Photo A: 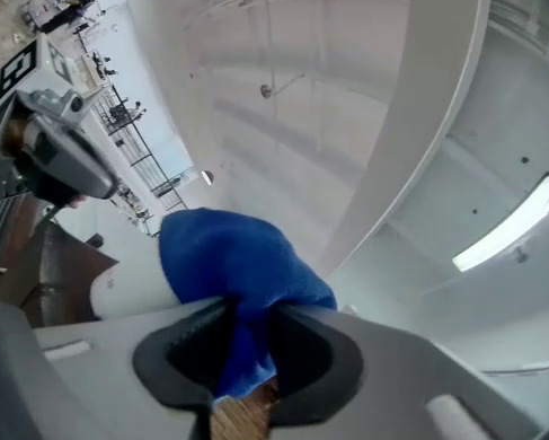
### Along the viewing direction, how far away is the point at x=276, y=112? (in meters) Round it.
2.8 meters

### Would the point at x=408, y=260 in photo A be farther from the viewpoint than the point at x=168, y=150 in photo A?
No

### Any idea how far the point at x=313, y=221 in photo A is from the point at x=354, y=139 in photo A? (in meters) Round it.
2.1 meters

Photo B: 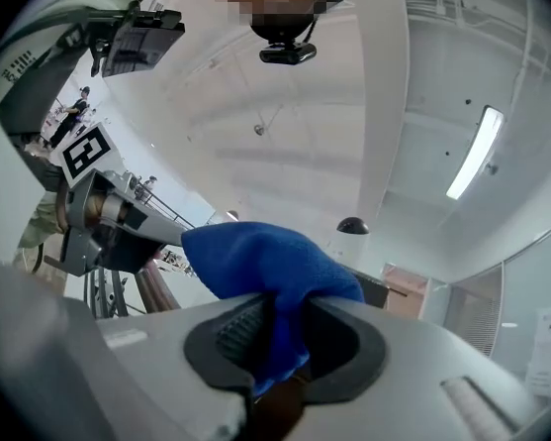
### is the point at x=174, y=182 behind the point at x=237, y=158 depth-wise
Yes

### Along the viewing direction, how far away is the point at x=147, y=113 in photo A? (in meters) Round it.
4.1 meters

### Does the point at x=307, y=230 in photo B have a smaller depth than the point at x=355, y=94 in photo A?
No

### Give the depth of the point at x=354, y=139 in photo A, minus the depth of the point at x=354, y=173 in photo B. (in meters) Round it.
-0.5 meters

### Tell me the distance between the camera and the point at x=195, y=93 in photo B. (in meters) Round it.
2.8 meters

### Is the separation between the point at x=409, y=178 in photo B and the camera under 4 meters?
Yes

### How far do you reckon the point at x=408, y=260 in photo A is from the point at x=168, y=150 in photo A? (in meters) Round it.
7.5 meters

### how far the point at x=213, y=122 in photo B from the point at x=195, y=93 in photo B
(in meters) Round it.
0.9 meters

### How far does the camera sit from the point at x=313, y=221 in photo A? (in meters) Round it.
4.0 meters

